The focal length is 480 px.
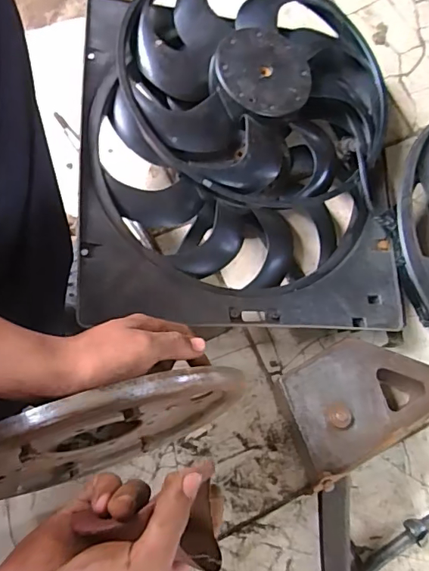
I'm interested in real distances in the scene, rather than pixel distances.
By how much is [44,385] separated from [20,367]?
0.81 inches

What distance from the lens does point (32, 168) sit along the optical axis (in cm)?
41.3

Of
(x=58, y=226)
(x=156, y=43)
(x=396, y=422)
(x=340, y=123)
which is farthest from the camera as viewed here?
(x=340, y=123)

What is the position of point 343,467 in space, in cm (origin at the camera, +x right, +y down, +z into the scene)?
(14.9, 21.0, 54.9)

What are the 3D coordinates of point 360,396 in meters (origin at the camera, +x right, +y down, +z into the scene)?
(0.178, 0.136, 0.583)

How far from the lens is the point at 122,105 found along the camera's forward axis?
0.631 meters

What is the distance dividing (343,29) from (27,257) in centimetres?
56.4

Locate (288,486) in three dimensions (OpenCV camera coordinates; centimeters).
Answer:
(9.5, 25.8, 61.0)

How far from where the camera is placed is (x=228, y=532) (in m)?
0.589

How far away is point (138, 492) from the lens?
12.24 inches

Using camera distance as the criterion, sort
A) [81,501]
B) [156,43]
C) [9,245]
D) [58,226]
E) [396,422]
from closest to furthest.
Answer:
[81,501] → [9,245] → [58,226] → [396,422] → [156,43]

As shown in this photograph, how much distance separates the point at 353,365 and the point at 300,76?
0.384 m

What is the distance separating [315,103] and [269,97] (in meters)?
0.083

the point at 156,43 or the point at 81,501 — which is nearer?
the point at 81,501

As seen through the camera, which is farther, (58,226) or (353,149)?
(353,149)

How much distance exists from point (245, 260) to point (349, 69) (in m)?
0.319

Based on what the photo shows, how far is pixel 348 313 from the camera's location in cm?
61.0

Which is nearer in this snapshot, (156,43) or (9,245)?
(9,245)

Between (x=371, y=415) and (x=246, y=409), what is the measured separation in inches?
6.31

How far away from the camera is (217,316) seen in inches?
22.77

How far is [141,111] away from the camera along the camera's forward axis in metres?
0.609

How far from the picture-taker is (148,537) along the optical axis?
0.267m

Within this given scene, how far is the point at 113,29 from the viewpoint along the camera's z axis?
0.644 m
